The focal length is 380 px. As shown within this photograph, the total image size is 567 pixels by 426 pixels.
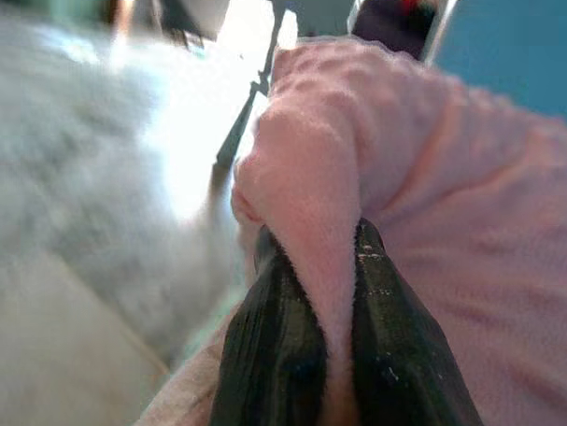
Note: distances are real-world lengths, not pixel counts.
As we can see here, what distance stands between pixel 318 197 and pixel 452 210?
6.5 cm

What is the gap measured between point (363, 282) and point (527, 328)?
57 mm

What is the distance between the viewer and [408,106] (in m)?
0.125

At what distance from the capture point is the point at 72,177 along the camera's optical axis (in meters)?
0.881

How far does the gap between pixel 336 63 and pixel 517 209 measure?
7.6 cm

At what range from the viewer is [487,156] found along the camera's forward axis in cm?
13.1

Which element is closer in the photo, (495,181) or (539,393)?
(539,393)

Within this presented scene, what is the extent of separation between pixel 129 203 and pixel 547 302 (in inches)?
34.93

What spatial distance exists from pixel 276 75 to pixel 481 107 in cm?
8.3

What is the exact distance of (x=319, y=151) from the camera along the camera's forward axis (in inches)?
3.17

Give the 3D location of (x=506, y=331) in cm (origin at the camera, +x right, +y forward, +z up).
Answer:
(5.5, 9.2, -2.9)

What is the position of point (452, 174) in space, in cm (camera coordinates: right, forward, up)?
(5.5, 12.3, 1.3)

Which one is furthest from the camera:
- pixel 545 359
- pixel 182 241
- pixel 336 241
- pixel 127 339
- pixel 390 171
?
pixel 182 241

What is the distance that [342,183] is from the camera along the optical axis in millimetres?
77

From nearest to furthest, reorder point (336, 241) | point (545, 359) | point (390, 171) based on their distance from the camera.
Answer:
point (336, 241), point (545, 359), point (390, 171)

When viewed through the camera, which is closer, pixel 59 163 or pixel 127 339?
pixel 127 339

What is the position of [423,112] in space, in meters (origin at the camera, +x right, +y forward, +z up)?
(0.048, 0.128, 0.034)

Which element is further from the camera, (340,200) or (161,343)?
(161,343)

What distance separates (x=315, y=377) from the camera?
56 mm

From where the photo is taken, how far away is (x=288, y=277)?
63 mm

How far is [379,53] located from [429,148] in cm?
4.1

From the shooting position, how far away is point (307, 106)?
0.319 ft

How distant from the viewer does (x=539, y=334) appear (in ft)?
0.298
